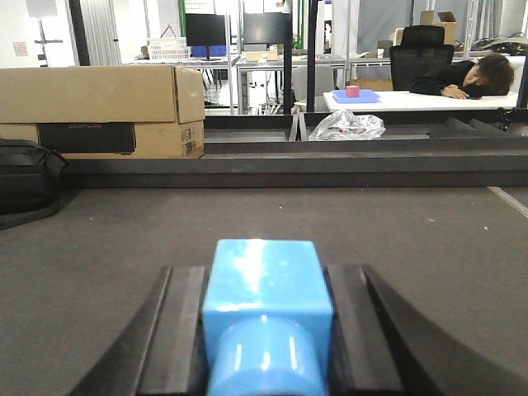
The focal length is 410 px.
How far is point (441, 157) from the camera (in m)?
0.91
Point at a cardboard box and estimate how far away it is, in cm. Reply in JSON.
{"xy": [140, 110], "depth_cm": 95.2}
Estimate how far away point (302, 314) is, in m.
0.09
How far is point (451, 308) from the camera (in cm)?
55.4
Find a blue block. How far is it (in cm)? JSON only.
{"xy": [268, 313], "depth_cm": 8.8}
